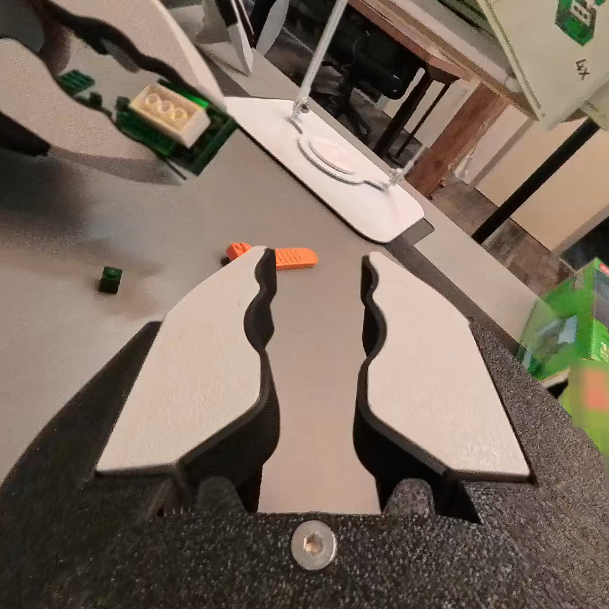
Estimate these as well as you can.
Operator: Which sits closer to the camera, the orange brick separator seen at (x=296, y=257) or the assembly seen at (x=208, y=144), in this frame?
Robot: assembly
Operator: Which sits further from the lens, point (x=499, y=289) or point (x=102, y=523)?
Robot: point (x=499, y=289)
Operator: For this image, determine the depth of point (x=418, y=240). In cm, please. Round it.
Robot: 40
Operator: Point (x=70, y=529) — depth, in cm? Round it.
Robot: 6
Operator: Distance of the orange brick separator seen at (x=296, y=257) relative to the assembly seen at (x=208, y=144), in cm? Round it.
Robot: 11
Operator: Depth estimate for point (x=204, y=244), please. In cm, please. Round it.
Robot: 24
